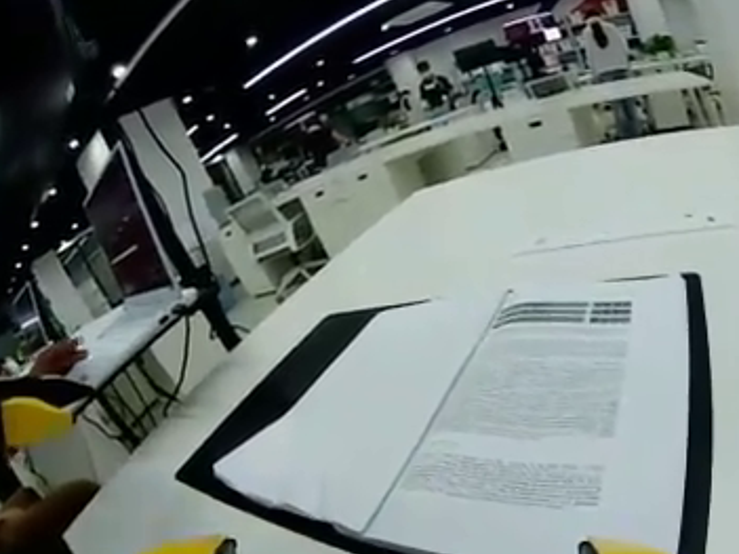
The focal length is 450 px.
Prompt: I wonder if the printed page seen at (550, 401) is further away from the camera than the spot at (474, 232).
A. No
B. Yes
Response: A

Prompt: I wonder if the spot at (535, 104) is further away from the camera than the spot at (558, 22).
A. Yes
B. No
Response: B

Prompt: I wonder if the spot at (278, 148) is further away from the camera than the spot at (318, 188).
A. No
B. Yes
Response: B

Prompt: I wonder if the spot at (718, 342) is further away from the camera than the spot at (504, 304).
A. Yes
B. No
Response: B

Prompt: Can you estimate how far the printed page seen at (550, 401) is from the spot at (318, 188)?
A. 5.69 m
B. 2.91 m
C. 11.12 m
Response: B

